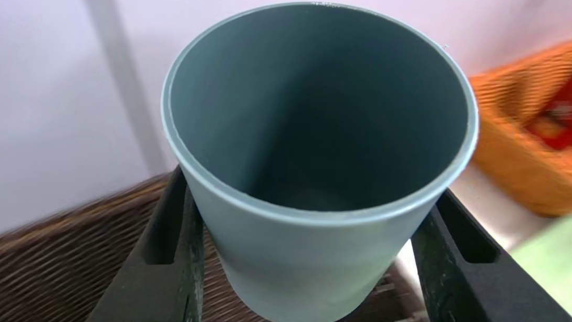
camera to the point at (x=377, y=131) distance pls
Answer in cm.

12.2 cm.

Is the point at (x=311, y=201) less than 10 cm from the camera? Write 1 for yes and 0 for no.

0

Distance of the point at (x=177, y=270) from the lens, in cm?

8.0 cm.

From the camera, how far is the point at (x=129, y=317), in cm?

7.0 cm.

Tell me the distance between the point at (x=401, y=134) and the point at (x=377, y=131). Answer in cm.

1.1 cm.

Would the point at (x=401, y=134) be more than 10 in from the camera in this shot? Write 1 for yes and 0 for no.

0

